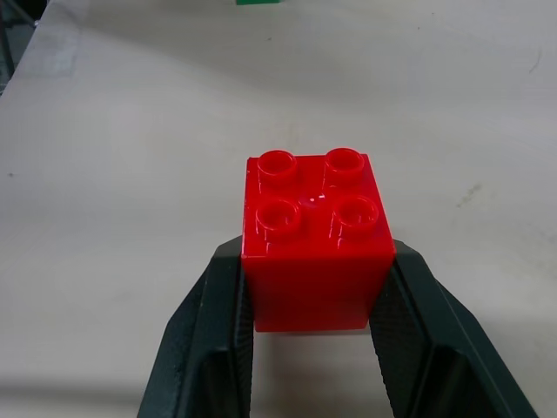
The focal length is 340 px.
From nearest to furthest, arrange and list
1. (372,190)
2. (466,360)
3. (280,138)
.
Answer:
1. (466,360)
2. (372,190)
3. (280,138)

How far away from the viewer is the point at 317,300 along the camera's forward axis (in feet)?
0.26

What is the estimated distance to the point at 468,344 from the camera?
0.195 ft

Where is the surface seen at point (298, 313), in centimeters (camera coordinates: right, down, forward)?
(0.6, 2.6, 8.5)

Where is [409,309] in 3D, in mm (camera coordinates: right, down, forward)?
(25, 19, 63)

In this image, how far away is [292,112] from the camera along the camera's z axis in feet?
0.56

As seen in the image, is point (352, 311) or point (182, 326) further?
point (352, 311)

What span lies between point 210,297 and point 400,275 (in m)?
0.04

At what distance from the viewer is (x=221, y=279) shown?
6.8cm

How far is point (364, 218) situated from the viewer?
73 millimetres

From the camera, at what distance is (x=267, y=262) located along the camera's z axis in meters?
0.07

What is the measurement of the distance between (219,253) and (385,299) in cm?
3.8

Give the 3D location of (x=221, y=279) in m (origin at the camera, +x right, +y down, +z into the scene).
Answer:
(-0.011, 0.014, 0.068)

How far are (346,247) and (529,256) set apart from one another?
0.10 meters

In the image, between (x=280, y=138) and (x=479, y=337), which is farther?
(x=280, y=138)

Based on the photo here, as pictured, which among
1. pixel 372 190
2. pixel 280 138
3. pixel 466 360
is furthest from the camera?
pixel 280 138

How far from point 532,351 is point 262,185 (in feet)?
0.33

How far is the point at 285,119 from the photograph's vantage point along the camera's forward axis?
6.56 inches

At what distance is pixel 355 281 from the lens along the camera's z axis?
75 millimetres

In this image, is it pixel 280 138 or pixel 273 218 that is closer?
pixel 273 218

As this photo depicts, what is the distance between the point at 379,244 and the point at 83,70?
19.9 centimetres

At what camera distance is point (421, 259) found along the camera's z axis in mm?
73
